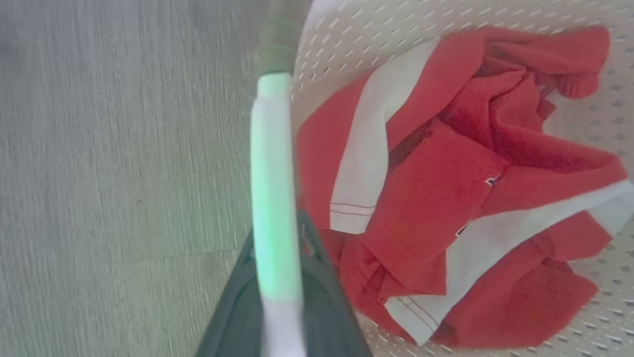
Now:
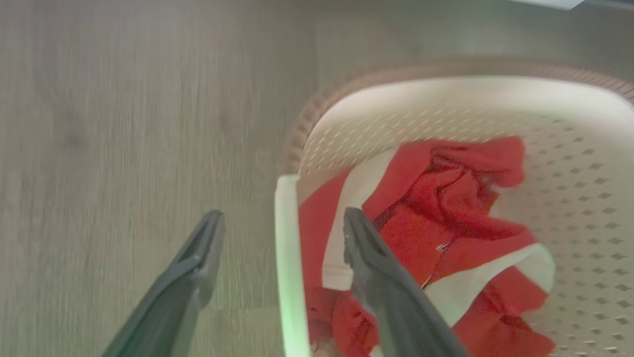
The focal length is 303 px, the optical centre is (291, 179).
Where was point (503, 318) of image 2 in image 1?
[544, 260]
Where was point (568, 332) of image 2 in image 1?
[614, 275]
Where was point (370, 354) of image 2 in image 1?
[385, 304]
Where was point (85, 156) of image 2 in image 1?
[22, 71]
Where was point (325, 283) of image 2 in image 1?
[333, 225]
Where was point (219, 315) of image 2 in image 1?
[209, 257]
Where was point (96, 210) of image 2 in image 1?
[47, 140]
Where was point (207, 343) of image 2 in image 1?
[199, 286]
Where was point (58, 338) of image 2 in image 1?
[31, 286]
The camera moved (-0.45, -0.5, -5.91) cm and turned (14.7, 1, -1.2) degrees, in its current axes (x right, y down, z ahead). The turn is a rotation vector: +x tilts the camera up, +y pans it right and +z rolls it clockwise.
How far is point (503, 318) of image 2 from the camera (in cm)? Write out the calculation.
Match in image 1: (544, 260)
Lens distortion: too large to triangulate
Depth ≈ 24.5 cm
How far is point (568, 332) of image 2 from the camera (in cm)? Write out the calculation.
Match in image 1: (614, 275)
Lens distortion: too large to triangulate
Depth ≈ 24.3 cm
